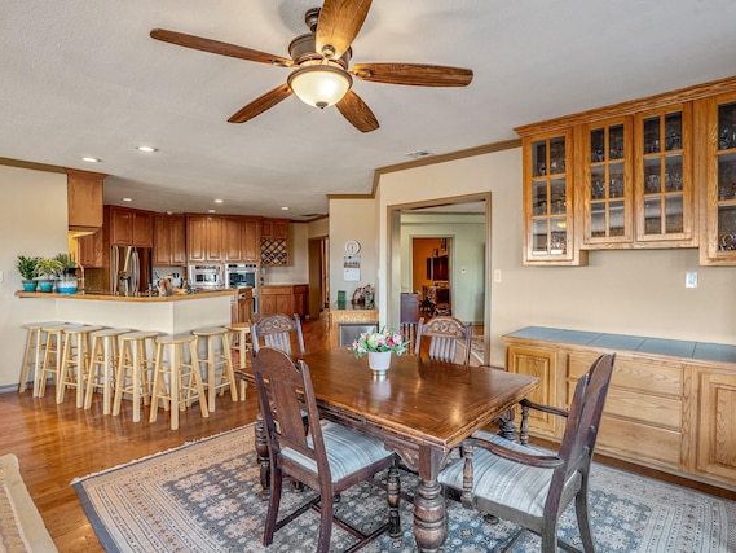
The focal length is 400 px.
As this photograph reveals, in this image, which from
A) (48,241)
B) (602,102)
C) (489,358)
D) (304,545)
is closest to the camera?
(304,545)

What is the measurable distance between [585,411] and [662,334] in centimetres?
214

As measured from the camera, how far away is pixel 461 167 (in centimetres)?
408

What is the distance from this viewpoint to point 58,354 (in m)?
4.20

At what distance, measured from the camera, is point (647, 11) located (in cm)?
180

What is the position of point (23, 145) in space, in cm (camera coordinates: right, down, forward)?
(-322, -122, 382)

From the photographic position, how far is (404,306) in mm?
7072

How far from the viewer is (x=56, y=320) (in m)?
4.77

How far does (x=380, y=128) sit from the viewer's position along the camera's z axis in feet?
11.0

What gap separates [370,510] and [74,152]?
4.27 meters

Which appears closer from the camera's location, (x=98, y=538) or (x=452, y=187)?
(x=98, y=538)

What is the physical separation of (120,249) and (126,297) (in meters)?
4.24

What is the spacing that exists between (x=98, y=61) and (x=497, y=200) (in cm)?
316

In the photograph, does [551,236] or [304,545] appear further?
[551,236]

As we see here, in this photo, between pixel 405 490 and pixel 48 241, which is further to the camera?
pixel 48 241

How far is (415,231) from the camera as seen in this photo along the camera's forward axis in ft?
28.2

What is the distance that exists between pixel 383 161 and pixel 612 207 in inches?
92.6

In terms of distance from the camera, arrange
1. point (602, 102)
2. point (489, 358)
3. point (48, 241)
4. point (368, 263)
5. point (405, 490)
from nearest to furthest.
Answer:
point (405, 490), point (602, 102), point (489, 358), point (48, 241), point (368, 263)

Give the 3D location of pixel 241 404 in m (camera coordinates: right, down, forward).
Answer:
(-1.25, 1.26, 3.99)

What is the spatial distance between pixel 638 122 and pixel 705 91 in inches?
15.0

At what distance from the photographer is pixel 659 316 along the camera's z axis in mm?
2999

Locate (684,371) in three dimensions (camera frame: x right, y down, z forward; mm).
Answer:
(1965, 584, 2457)

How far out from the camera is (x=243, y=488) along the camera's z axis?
2.46 metres
